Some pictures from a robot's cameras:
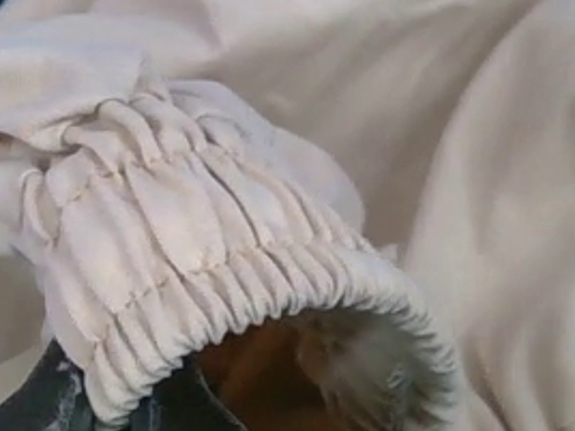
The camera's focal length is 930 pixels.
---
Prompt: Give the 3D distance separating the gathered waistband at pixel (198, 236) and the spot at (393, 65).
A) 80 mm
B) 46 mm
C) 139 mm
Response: C

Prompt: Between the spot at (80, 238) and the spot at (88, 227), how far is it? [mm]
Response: 2 mm

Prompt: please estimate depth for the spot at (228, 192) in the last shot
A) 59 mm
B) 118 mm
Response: B

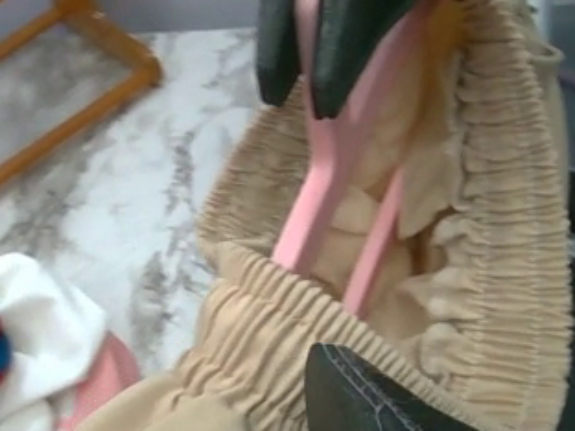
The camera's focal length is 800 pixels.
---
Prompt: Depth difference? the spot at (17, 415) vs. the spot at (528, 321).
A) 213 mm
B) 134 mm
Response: A

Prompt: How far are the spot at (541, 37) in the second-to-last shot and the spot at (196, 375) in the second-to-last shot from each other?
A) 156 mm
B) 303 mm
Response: A

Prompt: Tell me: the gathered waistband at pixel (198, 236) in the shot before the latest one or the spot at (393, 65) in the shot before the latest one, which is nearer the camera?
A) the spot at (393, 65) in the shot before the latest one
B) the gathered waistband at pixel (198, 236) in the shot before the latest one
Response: B

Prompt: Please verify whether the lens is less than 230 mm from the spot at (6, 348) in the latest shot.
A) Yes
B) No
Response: B

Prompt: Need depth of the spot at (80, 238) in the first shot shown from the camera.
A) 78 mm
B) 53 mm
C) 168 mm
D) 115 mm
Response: D

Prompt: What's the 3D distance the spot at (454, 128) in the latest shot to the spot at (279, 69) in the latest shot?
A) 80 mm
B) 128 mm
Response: B

